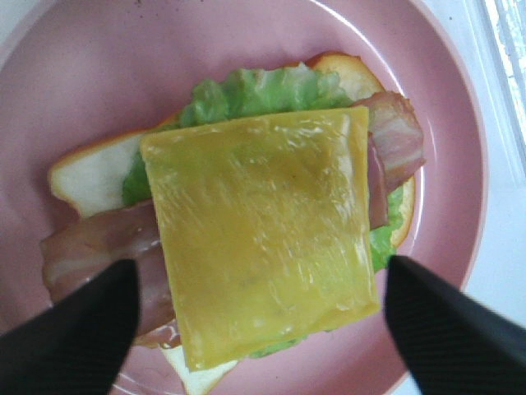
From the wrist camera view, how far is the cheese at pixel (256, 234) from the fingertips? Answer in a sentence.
Measured from the fingertips, the cheese at pixel (256, 234) is 18 millimeters away.

